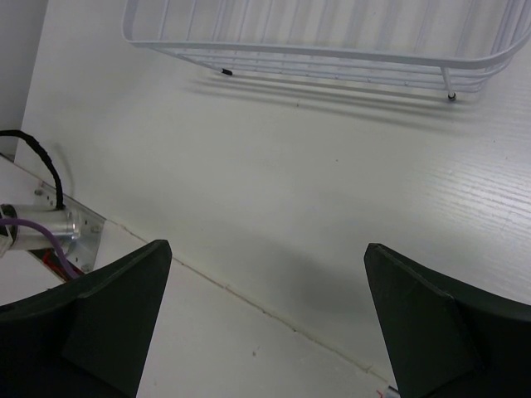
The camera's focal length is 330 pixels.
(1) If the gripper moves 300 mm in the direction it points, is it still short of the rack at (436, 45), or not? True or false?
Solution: false
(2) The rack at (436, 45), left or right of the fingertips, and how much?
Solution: My estimate is 137 mm to the right.
